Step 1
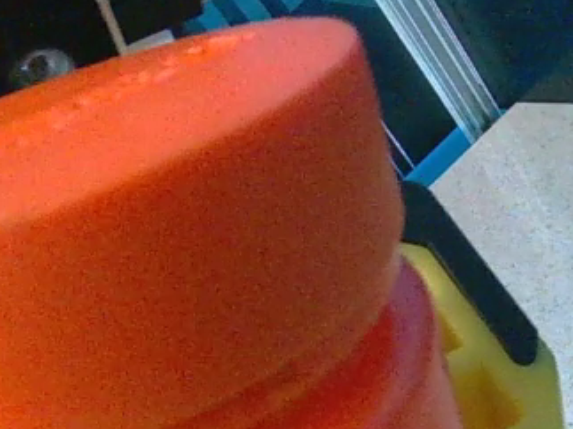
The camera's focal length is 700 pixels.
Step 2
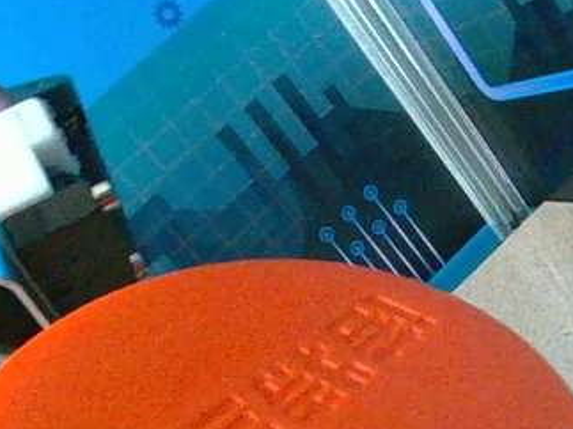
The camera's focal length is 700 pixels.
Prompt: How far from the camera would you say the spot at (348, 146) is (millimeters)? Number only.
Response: 825

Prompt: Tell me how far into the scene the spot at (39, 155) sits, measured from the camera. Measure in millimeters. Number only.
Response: 129

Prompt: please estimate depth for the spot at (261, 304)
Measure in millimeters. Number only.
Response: 71

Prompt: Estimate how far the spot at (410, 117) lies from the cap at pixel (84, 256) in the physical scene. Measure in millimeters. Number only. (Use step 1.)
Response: 851

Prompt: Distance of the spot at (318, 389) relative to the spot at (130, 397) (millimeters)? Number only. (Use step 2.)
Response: 17

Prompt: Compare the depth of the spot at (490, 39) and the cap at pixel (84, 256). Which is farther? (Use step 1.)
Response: spot at (490, 39)

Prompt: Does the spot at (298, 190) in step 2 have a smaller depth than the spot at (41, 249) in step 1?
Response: no

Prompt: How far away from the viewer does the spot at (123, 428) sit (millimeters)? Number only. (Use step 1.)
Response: 47

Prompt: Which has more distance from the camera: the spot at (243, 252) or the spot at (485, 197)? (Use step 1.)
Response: spot at (485, 197)

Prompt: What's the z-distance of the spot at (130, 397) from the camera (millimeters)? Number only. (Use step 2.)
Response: 60

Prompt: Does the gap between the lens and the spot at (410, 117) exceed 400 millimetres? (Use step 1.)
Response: yes

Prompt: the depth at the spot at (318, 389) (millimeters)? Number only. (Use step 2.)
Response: 61

